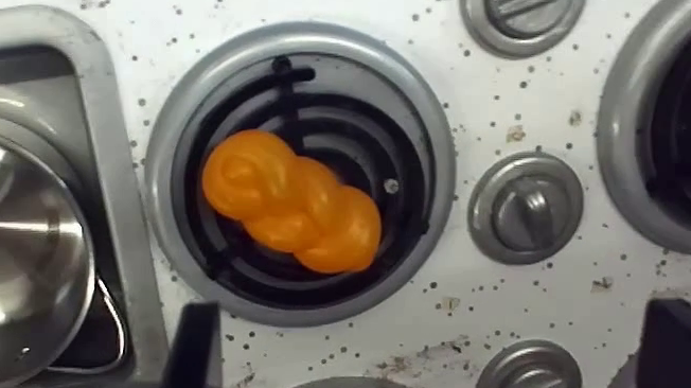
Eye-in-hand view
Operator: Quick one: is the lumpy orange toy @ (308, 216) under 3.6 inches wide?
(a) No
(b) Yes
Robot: (b) Yes
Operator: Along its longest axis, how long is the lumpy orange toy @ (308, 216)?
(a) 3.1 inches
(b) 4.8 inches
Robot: (a) 3.1 inches
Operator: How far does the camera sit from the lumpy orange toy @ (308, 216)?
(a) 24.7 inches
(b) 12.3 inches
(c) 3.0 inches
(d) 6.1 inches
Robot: (b) 12.3 inches
